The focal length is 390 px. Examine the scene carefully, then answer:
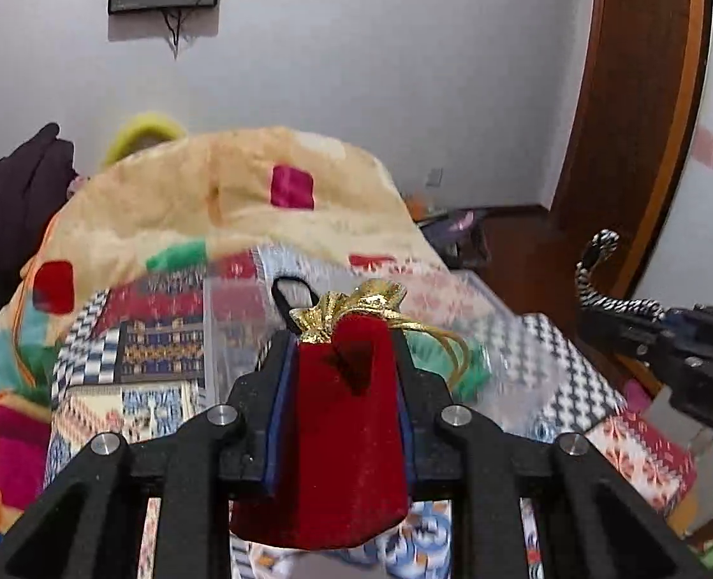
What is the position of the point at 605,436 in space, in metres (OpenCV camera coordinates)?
(0.245, 0.153, 0.312)

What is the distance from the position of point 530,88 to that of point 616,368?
145.0 centimetres

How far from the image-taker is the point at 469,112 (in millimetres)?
1691

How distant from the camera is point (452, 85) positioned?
1.572 m

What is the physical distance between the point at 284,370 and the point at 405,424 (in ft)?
0.112

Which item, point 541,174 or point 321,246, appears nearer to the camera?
point 321,246

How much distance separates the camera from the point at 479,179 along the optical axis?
1954 millimetres

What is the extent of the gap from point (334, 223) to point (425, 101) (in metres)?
1.190

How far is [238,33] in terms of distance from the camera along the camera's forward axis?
115.2 cm

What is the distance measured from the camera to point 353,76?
1407 millimetres

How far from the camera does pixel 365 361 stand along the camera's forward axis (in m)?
0.108

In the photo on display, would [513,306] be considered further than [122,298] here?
Yes

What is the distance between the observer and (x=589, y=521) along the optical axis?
0.167ft

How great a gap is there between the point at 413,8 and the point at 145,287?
1532 millimetres

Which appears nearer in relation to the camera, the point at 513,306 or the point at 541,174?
the point at 513,306

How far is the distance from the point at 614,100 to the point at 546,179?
2.258 feet

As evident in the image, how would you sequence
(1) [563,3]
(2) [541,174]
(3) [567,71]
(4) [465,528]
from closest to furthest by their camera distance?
(4) [465,528] → (1) [563,3] → (3) [567,71] → (2) [541,174]

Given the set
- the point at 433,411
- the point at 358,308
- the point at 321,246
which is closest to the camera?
the point at 433,411

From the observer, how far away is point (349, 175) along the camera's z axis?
2.591ft

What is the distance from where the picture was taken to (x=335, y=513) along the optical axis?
8.2cm

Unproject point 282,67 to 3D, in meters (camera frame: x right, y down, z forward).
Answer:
(-0.277, -0.834, 1.294)

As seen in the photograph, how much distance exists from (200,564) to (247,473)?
2.5 cm

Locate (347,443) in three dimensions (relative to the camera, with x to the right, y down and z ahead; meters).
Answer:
(-0.002, 0.038, 0.092)
